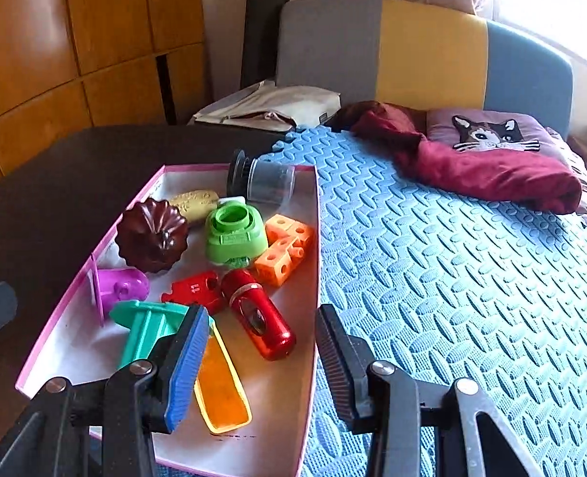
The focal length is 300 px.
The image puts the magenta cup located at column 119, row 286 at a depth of 0.185 metres.
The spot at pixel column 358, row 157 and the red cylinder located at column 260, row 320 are 0.314 metres apart.
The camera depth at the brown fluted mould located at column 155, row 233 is 0.214 metres.
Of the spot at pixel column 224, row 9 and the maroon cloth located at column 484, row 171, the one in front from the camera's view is the maroon cloth located at column 484, row 171.
